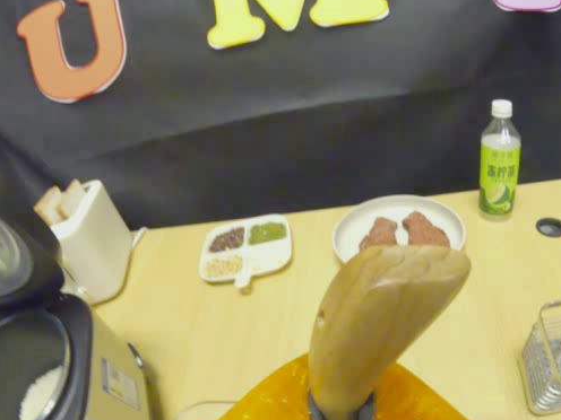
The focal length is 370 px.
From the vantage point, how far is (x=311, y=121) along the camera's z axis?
2.279 ft

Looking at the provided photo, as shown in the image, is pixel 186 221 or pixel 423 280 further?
pixel 186 221

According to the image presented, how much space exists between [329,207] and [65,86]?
688 mm

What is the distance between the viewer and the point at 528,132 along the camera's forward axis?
64.1cm

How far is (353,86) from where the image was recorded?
65.2 centimetres

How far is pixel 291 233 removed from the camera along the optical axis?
2.093ft

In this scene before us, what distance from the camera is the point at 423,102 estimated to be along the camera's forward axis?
25.46 inches

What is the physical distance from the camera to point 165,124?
72.0 cm

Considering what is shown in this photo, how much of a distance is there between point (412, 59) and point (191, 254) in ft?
1.94

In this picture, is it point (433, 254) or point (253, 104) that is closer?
point (433, 254)

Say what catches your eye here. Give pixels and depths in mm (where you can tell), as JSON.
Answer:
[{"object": "green bottle", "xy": [499, 160], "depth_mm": 459}, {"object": "wooden spoon", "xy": [385, 324], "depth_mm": 83}, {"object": "white container", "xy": [92, 237], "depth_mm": 537}, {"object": "cooker", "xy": [52, 385]}, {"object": "wooden table", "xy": [467, 302], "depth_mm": 404}, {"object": "divided dish", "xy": [247, 247], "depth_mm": 608}]

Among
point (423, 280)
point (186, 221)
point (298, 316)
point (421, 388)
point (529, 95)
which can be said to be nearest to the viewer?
point (423, 280)

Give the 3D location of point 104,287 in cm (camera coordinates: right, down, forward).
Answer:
(-31.0, 14.9, 56.6)

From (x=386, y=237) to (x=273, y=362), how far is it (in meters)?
0.28

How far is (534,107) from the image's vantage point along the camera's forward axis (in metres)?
0.61

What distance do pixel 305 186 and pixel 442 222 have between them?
1.051 ft

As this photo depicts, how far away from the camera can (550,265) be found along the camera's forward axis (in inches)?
15.72

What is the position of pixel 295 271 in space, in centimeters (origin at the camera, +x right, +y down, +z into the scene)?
(2.2, 10.7, 54.7)
